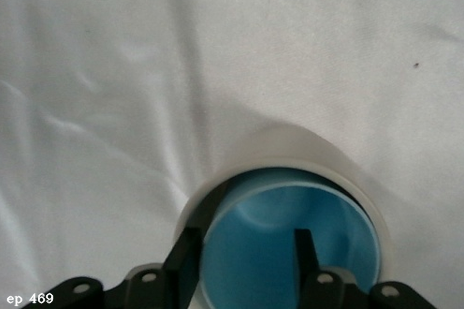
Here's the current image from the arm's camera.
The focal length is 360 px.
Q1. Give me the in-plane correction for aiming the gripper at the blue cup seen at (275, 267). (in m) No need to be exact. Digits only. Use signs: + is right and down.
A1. [0.01, 0.02]

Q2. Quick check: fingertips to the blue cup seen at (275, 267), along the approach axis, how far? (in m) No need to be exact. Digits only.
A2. 0.03

